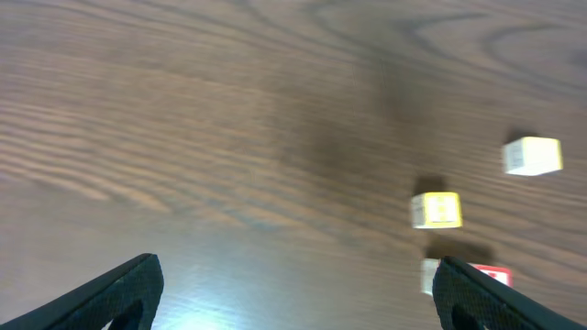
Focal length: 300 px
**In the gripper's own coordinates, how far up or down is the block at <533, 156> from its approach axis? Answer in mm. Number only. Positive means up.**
-40

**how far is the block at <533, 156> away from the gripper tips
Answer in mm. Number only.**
284

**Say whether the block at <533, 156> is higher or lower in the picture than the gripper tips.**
higher

